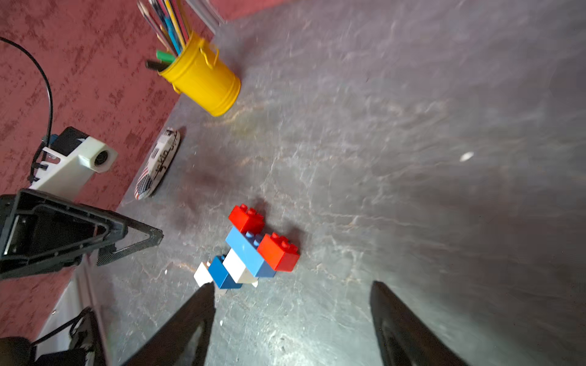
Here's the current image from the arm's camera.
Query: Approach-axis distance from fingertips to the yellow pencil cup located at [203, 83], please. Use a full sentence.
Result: The approach-axis offset between the TCP and the yellow pencil cup located at [203, 83] is 338 mm.
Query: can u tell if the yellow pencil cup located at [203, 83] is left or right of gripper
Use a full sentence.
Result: Measured against the claw, the yellow pencil cup located at [203, 83] lies left.
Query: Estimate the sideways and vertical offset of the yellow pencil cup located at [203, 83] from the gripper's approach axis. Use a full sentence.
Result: The alignment correction needed for the yellow pencil cup located at [203, 83] in the tool frame is 156 mm left and 66 mm up.
